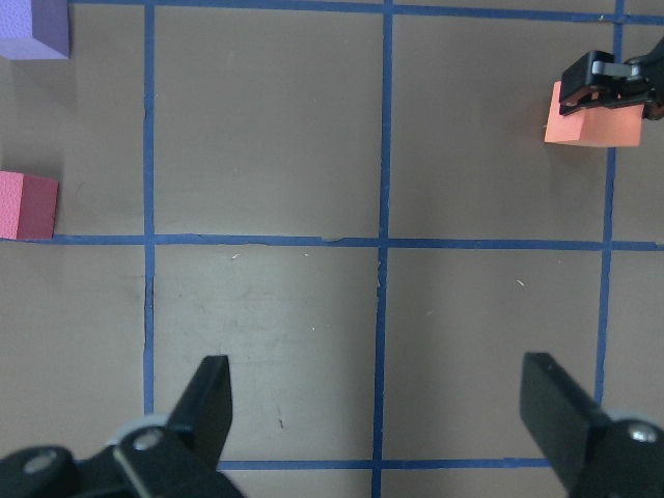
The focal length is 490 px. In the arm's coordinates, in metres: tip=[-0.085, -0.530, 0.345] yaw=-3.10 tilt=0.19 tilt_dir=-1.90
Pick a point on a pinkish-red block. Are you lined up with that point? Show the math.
Pinkish-red block: pixel (28, 196)
Going straight down, the gripper lands at: (337, 274)
Gap right in the picture ≈ -0.284 m
Gap up in the picture ≈ 0.080 m
Picture right, in the arm's axes = (cos(yaw), sin(yaw)) = (cos(-3.10), sin(-3.10)) = (-0.999, -0.042)
Picture up, in the arm's axes = (-sin(yaw), cos(yaw)) = (0.042, -0.999)
Move = gap right · picture right + gap up · picture up = -0.284 · (-0.999, -0.042) + 0.080 · (0.042, -0.999) = (0.287, -0.068) m
Target = tip + move = (-0.085, -0.530) + (0.287, -0.068) = (0.202, -0.598) m
Distance to move = √(0.287² + (-0.068)²) = 0.295 m
Lined up (within 0.02 m)? 0.295 ≥ 0.02, so no
